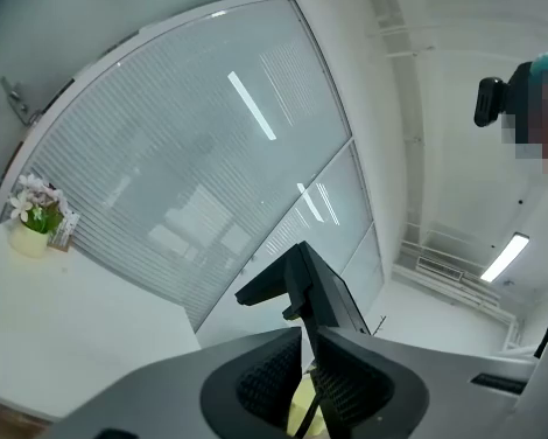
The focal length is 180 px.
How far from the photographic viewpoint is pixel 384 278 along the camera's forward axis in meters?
2.762

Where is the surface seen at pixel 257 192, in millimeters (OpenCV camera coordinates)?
(-90, -145, 945)

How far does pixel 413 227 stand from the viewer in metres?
2.610

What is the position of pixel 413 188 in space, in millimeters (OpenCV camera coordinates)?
(2110, -542, 2193)

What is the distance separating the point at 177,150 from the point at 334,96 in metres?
1.049

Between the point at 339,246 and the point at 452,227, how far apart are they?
221.2 cm

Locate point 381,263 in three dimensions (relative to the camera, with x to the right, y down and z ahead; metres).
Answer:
(1.715, 0.686, 2.414)

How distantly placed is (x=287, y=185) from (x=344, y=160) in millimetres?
605

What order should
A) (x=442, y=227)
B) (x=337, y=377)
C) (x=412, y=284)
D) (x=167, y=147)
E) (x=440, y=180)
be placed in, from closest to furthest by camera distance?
(x=337, y=377) → (x=167, y=147) → (x=440, y=180) → (x=442, y=227) → (x=412, y=284)

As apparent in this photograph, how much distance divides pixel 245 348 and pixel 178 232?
80.7 centimetres

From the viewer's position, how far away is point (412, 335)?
2123mm

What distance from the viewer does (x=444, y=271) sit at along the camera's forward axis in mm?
2229

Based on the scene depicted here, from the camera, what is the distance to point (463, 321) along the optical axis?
5.682ft

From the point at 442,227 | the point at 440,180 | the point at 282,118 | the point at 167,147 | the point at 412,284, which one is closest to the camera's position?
the point at 167,147

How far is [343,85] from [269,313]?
1.741 meters

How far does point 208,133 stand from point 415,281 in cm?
400.4

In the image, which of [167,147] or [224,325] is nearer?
[167,147]

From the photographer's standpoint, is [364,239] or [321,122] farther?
[364,239]

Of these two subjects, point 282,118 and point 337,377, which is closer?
point 337,377

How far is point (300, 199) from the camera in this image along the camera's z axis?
1.125 metres

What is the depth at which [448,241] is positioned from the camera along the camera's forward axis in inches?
83.17

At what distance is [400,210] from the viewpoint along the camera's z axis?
237.5 cm

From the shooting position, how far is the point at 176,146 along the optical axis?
0.680 meters
